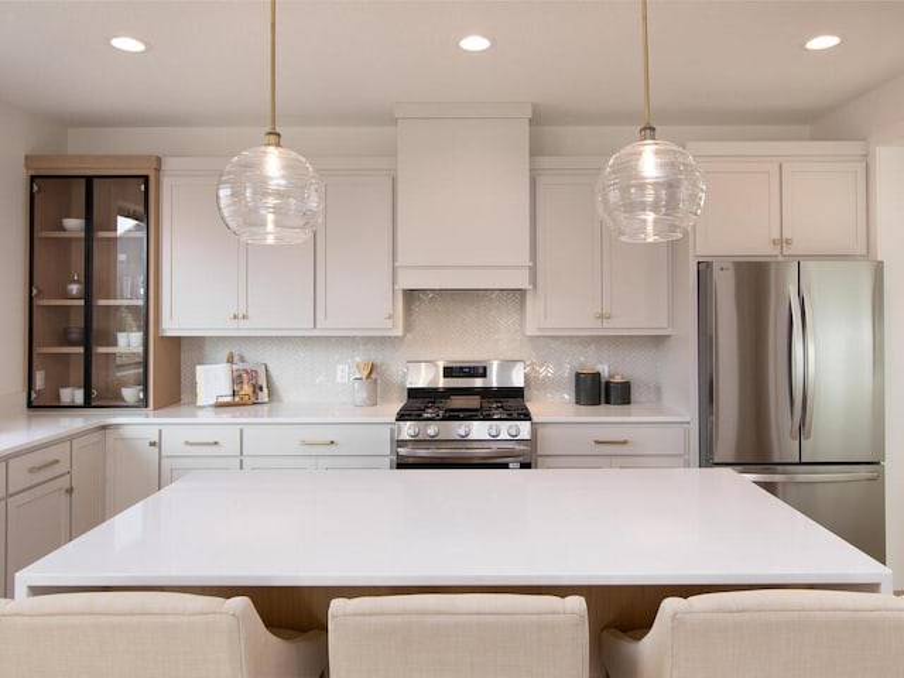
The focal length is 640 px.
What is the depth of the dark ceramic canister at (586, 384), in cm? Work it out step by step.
Edges: (588, 367), (588, 406)
Real size: about 22.4 cm
Size in pixels = 406 - 367 = 39 px
Distance = focal length * real size / size in pixels = 640 * 22.4 / 39 = 367.6 cm
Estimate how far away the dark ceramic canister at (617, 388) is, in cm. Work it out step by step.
Edges: (617, 374), (617, 405)
Real size: about 18.0 cm
Size in pixels = 405 - 374 = 31 px
Distance = focal length * real size / size in pixels = 640 * 18.0 / 31 = 371.6 cm
